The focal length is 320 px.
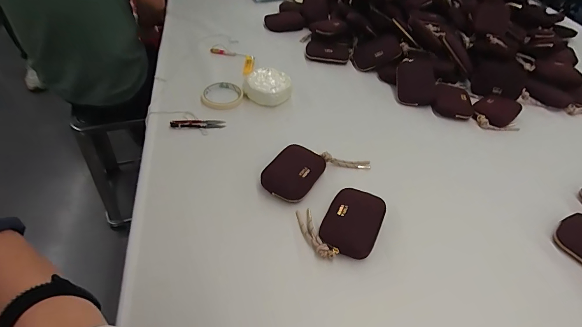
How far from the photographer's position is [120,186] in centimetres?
166.1

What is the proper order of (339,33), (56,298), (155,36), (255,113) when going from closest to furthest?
(56,298) < (255,113) < (339,33) < (155,36)

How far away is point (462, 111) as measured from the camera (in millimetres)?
732

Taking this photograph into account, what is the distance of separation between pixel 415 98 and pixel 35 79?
2.086m

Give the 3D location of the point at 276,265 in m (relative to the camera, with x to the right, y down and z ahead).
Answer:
(-0.024, 0.169, 0.527)

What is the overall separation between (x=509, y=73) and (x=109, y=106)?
118.4 cm

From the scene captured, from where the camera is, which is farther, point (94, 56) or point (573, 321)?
point (94, 56)

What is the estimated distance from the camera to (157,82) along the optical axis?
740mm

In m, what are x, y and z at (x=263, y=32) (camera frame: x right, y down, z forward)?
(-0.088, -0.418, 1.032)

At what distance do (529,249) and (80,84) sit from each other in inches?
48.61

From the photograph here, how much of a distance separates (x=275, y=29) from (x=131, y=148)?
93.2 cm

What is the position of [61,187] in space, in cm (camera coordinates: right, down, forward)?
(-111.3, 11.8, 157.8)

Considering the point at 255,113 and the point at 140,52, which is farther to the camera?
the point at 140,52

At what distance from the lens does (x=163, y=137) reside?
0.632 meters

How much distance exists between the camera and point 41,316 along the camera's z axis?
22.2 centimetres

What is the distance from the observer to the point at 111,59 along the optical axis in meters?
1.035

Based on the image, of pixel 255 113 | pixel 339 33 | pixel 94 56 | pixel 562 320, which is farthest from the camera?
pixel 94 56

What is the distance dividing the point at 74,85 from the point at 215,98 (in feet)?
1.916

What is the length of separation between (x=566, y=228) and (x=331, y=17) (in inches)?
33.52

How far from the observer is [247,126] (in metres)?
0.677

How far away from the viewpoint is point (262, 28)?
1032 mm

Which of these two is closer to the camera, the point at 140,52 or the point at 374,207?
the point at 374,207

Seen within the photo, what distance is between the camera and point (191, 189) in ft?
2.015
